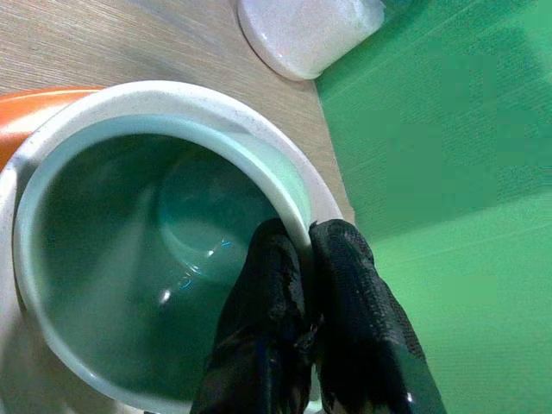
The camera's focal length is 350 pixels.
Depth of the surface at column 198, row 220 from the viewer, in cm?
Close to 14.4 centimetres.

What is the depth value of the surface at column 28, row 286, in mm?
About 85 millimetres.

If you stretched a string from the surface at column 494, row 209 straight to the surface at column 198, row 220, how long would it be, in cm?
Close to 23.6 centimetres.

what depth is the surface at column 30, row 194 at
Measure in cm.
Looks like 8.1 centimetres.

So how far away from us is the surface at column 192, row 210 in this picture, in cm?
That's 14.3 centimetres.

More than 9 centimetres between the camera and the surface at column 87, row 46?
Yes.

